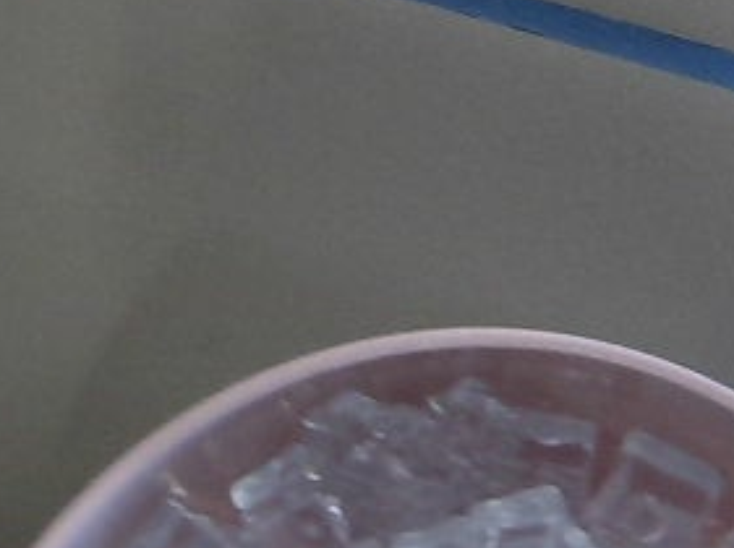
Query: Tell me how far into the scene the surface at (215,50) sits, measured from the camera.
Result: roughly 12.8 inches
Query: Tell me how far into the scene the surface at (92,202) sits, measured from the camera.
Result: roughly 12.8 inches
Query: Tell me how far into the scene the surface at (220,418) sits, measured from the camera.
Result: roughly 9.0 inches
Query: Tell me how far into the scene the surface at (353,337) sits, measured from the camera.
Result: roughly 12.8 inches
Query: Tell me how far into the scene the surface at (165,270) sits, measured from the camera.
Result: roughly 12.8 inches
